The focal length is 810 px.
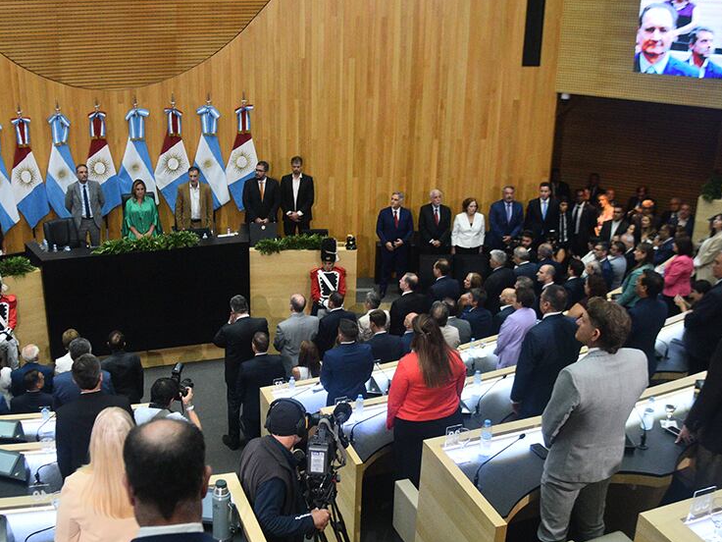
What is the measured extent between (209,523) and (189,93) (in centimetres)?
786

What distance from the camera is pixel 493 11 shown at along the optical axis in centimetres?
1111

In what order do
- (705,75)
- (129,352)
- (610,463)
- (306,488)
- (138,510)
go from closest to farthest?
(138,510) < (306,488) < (610,463) < (129,352) < (705,75)

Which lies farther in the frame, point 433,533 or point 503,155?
point 503,155

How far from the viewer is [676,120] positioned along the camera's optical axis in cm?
1272

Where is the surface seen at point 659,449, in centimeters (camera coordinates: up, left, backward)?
(-101, -167, -473)

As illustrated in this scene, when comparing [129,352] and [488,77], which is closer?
[129,352]

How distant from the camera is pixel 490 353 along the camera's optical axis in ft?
21.2

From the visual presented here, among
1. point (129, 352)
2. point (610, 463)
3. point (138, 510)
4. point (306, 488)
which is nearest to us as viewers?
point (138, 510)

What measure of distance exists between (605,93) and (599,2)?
114 centimetres

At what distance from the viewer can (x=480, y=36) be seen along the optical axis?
438 inches

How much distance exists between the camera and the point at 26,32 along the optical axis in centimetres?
927

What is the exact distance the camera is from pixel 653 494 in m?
4.82

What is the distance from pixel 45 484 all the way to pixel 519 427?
104 inches

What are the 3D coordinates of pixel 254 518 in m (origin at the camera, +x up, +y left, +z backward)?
(-0.97, 0.42, -3.13)

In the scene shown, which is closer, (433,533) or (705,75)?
(433,533)

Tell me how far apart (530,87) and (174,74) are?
4812mm

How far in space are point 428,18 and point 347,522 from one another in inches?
298

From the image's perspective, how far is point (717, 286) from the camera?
6000 millimetres

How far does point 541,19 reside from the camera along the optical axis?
442 inches

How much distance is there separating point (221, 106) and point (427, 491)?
717cm

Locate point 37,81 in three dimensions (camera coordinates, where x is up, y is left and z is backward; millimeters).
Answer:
(2243, 3833, -9419)

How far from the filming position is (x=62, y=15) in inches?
370
